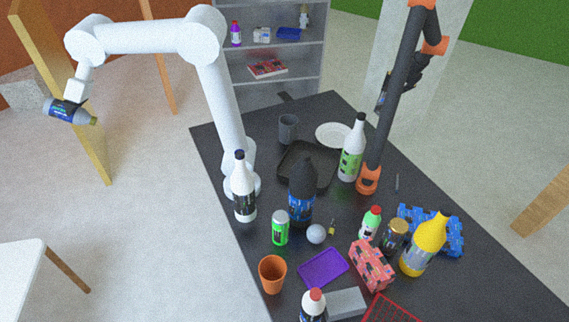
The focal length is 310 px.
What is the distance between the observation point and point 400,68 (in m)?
0.900

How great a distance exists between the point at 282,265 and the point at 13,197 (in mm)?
1987

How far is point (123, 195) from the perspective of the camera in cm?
197.9

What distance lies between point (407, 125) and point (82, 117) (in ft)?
6.933

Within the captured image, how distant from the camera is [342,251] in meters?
1.022

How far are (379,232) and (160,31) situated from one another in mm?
903

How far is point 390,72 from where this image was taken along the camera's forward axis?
1.135 meters

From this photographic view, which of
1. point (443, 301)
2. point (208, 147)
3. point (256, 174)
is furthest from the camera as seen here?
point (208, 147)

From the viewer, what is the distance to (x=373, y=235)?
3.347 feet

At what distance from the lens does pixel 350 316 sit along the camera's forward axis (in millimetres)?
876

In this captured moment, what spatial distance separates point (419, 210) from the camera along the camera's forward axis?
1.106m

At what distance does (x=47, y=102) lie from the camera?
0.928m

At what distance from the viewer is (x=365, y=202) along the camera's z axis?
45.89 inches

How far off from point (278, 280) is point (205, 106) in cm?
210.2

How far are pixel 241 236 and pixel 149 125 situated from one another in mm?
1771

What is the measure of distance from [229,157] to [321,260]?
440 millimetres

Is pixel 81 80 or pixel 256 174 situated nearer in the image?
pixel 81 80

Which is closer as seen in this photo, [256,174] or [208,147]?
[256,174]

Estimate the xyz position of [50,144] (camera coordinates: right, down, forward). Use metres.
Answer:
(-1.709, -0.120, 2.293)

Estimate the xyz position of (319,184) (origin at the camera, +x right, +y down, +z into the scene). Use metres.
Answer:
(0.137, 0.090, 1.221)

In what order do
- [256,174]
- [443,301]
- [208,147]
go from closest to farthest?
[443,301]
[256,174]
[208,147]

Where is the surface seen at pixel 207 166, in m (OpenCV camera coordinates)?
(-0.313, 0.021, 1.280)
